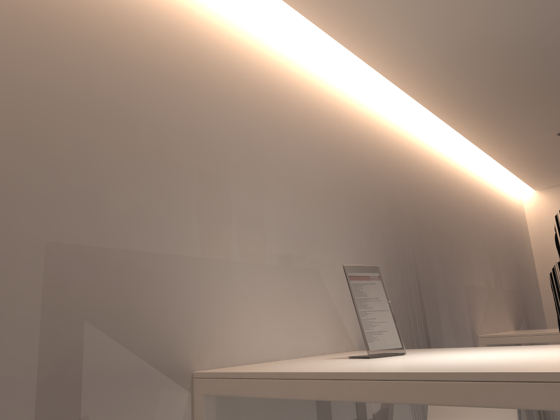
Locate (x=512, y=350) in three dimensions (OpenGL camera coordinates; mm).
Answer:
(772, -466, -1612)

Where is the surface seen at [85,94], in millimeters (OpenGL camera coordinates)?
(-578, 343, -1438)

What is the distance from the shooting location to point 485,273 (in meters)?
4.03

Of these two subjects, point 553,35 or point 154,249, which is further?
point 553,35

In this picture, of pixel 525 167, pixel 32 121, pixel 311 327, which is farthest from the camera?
pixel 525 167

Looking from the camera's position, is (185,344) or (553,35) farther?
(553,35)

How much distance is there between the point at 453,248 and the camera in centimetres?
356

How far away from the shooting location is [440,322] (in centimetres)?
310

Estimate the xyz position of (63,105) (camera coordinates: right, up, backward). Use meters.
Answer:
(-0.61, 0.30, -1.38)

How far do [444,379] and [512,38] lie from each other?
213 cm

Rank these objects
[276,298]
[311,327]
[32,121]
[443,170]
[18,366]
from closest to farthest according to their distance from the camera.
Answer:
[18,366], [32,121], [276,298], [311,327], [443,170]

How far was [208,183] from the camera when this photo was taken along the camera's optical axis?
1.76 m

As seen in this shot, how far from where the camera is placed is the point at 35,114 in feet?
4.29

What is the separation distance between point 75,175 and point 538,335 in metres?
3.22

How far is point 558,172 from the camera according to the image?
16.1 ft

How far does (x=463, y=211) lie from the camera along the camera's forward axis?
154 inches

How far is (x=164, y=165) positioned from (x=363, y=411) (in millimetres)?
1404

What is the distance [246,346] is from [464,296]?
2.32 m

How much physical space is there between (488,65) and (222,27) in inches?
63.8

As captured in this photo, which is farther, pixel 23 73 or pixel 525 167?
pixel 525 167

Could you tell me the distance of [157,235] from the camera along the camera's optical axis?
1536 mm

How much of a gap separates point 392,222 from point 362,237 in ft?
1.29

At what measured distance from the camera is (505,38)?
2.52 metres
